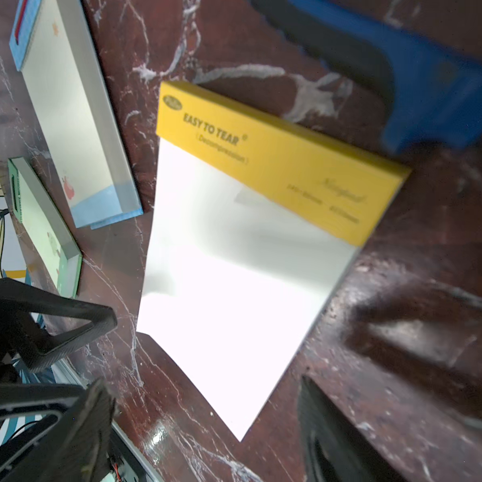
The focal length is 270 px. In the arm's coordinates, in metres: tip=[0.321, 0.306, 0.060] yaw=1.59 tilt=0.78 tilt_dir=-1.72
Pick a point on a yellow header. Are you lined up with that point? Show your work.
Yellow header: pixel (334, 183)
Spot straight below the gripper: (259, 339)
Offset right in the image ≈ 0.024 m
Offset up in the image ≈ 0.068 m
Image right, in the arm's axes = (cos(yaw), sin(yaw)) = (cos(1.59), sin(1.59)) = (-0.019, 1.000)
Image up, in the arm's axes = (-sin(yaw), cos(yaw)) = (-1.000, -0.019)
Move = offset right · image right + offset up · image up = 0.024 · (-0.019, 1.000) + 0.068 · (-1.000, -0.019) = (-0.068, 0.023) m
Goal = tip + move = (0.321, 0.306) + (-0.068, 0.023) = (0.253, 0.329) m
Distance to move = √((-0.068)² + 0.023²) = 0.072 m
Lined up (within 0.02 m)? 0.072 ≥ 0.02, so no
